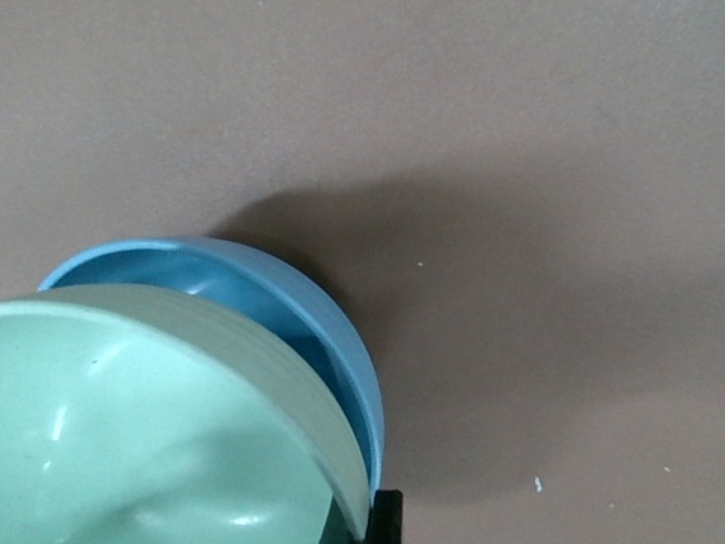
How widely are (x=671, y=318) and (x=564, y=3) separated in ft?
0.34

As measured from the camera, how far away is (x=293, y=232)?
216 mm

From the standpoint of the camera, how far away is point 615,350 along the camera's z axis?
193 millimetres

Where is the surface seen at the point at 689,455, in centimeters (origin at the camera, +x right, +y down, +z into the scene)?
(11.7, 6.5, 19.5)

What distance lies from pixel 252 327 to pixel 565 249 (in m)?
0.11

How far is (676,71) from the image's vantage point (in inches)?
6.49

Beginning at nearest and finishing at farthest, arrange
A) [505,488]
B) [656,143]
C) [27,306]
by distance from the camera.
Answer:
[27,306] < [656,143] < [505,488]

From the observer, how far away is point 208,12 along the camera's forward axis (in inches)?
7.98

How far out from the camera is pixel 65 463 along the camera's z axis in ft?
0.59

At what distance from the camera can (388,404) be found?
8.85 inches

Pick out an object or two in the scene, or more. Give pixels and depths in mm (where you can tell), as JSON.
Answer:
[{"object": "green bowl", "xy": [116, 458], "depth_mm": 188}, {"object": "blue bowl", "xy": [297, 323]}]

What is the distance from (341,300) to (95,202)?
0.11 metres

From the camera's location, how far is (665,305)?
184 mm

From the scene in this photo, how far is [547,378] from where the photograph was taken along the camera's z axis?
0.20 meters

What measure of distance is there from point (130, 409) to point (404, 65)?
0.14 metres

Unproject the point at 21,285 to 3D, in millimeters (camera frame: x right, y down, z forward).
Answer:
(-148, 6, 264)

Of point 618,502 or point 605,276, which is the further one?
point 618,502
